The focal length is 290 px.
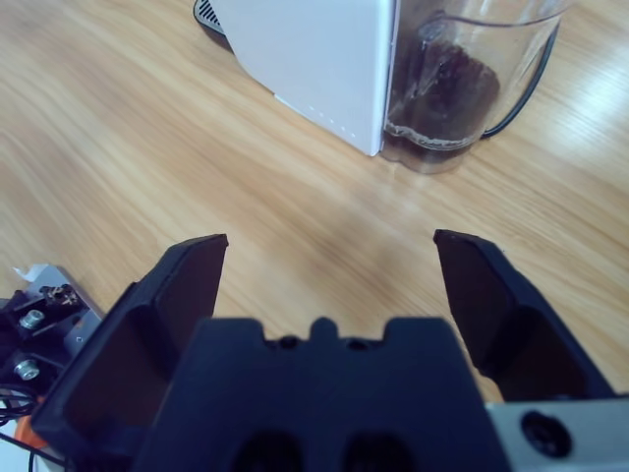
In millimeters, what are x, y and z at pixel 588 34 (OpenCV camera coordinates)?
(260, -210, 270)

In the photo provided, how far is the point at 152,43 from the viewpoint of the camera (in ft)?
1.10

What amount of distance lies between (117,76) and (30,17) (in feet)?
0.74

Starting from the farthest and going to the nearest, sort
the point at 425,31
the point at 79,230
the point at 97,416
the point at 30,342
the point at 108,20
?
the point at 108,20, the point at 79,230, the point at 30,342, the point at 425,31, the point at 97,416

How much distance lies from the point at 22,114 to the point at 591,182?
60.9 cm

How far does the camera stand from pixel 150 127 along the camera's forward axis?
0.31 metres

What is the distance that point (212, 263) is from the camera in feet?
0.37

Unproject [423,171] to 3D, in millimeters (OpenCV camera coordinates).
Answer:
(89, -69, 259)

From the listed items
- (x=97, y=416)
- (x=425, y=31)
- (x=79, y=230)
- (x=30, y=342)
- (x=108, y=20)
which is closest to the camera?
(x=97, y=416)

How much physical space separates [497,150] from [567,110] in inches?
2.97

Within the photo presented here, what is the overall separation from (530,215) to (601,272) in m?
0.07

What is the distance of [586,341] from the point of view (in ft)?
0.71

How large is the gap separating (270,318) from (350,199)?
12.6cm

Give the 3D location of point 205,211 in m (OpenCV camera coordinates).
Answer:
(-0.112, -0.036, 0.279)

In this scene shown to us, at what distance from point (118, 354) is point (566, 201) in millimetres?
312

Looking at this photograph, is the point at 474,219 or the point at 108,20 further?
the point at 108,20

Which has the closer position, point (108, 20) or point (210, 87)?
point (210, 87)

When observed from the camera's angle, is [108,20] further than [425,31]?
Yes

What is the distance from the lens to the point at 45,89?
1.121 feet

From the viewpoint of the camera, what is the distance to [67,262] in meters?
0.28

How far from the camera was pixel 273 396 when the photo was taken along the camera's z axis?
45 millimetres

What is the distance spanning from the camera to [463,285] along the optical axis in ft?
0.33

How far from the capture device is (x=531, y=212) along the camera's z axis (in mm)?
243
